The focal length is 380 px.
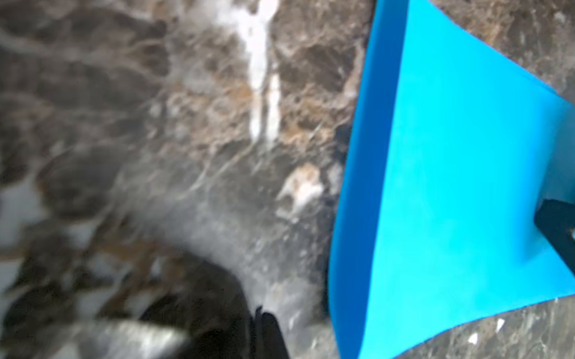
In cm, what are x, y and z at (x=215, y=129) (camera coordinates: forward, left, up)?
(8.4, 1.6, 1.1)

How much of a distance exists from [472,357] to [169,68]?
0.185 metres

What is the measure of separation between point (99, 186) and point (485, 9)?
0.152m

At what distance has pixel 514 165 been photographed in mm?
191

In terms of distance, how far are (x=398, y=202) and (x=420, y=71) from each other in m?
0.040

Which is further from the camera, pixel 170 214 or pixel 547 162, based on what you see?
pixel 547 162

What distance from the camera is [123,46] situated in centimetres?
6.7

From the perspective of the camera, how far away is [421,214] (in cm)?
14.3

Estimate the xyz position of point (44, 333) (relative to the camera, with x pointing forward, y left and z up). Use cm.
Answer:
(7.1, 4.4, -2.6)

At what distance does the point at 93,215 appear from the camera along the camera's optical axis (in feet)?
0.234

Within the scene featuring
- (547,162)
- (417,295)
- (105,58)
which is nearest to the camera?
(105,58)

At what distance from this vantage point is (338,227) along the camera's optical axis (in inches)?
4.66

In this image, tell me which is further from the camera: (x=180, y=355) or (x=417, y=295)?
(x=417, y=295)

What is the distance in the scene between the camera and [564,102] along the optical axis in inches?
8.73

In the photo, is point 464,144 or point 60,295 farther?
point 464,144

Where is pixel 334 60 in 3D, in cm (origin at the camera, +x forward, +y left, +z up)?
(10.4, -1.3, 3.1)

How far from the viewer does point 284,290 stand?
0.358ft

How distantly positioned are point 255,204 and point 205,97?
0.029 m

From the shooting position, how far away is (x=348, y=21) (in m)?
0.104

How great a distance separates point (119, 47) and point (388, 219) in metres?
0.095

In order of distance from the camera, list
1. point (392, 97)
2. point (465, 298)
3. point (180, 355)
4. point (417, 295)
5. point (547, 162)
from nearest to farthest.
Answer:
1. point (180, 355)
2. point (392, 97)
3. point (417, 295)
4. point (465, 298)
5. point (547, 162)

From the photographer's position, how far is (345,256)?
0.121 metres

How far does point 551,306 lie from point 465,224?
134mm
